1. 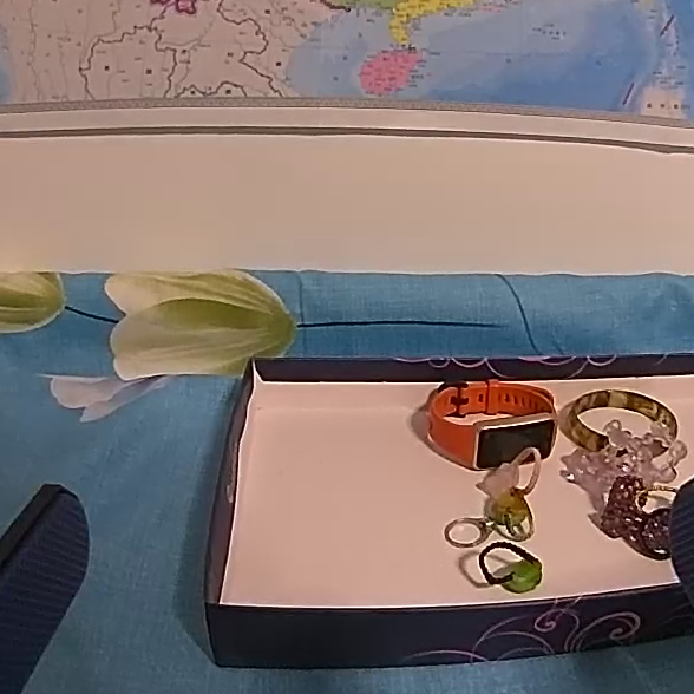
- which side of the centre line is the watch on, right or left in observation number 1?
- Right.
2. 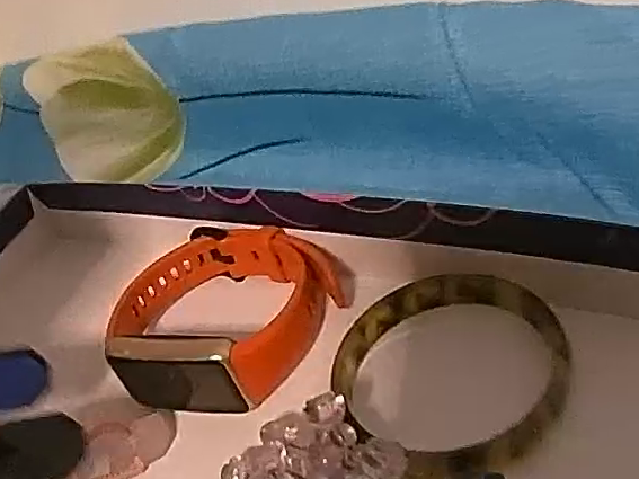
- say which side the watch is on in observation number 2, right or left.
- Left.
